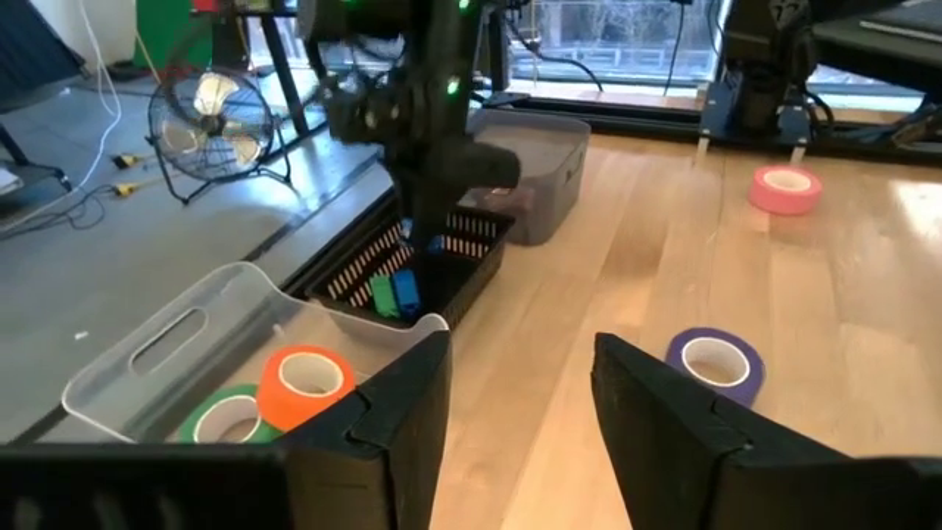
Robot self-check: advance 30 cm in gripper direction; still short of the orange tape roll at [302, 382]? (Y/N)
N
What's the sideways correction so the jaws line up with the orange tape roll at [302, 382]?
Left: 12.7 cm
